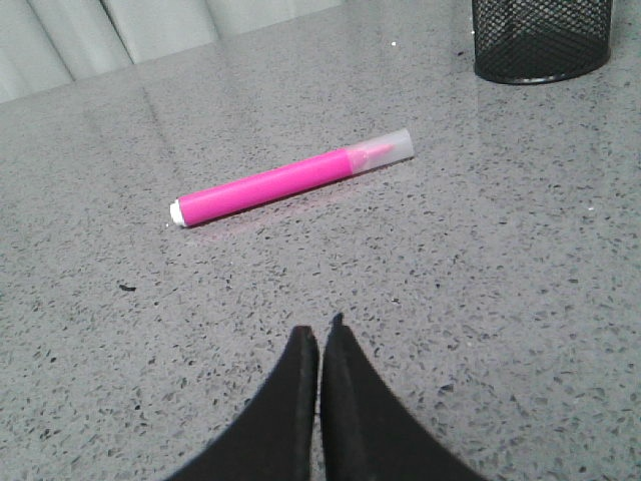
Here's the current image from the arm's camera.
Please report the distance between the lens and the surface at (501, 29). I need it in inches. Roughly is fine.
Looks like 12 inches.
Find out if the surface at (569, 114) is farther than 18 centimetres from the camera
yes
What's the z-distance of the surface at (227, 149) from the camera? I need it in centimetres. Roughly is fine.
I'd estimate 33 centimetres.
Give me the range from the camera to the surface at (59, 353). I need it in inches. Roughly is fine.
Maybe 8 inches.
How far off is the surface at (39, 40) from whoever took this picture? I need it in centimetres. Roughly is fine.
57 centimetres, roughly.
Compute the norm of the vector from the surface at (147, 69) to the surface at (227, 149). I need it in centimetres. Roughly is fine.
Somewhere around 29 centimetres.
